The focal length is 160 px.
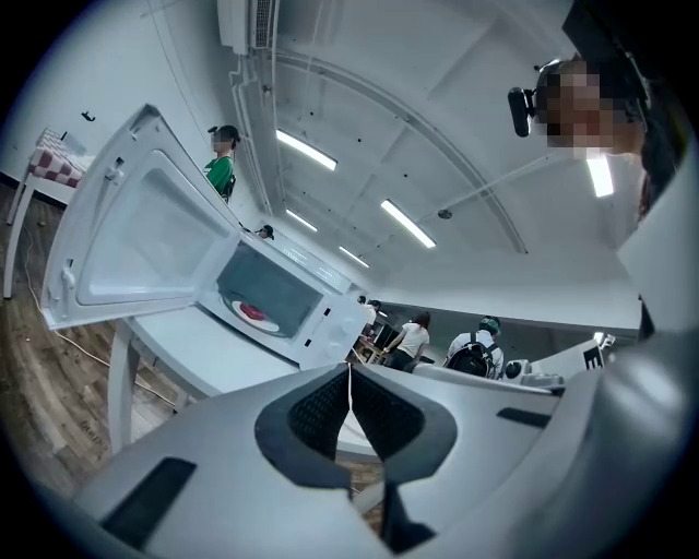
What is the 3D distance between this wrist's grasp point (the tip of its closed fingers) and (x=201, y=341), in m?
0.346

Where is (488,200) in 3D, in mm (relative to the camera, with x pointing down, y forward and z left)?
(-1186, 1903, -2066)

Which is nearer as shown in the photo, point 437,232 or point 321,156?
point 321,156

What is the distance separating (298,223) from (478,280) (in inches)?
226.31

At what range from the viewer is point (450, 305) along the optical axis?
2.903 metres

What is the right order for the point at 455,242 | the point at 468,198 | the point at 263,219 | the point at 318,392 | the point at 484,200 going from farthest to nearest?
1. the point at 263,219
2. the point at 455,242
3. the point at 468,198
4. the point at 484,200
5. the point at 318,392

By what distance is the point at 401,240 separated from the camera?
4.246 meters

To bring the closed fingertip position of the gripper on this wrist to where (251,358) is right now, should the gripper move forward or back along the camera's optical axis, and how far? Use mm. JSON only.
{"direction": "forward", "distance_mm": 219}

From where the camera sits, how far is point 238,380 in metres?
0.232

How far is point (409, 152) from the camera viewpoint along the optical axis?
2.229 m

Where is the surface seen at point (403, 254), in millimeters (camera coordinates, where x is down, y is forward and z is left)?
(-714, 4680, -1547)

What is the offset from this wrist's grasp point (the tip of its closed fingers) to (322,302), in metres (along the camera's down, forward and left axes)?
(0.013, 0.339, 0.086)

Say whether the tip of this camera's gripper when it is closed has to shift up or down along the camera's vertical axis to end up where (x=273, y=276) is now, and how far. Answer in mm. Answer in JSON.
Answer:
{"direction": "up", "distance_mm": 63}

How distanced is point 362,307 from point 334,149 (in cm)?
367.4

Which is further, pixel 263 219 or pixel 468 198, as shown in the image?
pixel 263 219

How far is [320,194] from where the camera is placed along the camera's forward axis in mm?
4492

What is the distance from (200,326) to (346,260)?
5.687 meters

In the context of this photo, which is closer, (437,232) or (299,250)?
(437,232)

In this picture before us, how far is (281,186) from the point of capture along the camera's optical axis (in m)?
4.524

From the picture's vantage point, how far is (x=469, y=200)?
220.4cm

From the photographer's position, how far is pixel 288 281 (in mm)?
656

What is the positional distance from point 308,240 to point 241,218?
7.681 feet

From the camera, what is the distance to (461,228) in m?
2.747

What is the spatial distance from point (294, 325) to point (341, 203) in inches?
173.33

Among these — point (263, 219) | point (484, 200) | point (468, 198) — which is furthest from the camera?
point (263, 219)

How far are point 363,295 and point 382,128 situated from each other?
14.742 ft

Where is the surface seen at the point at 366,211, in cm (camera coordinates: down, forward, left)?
(-180.0, 415.7, -41.3)
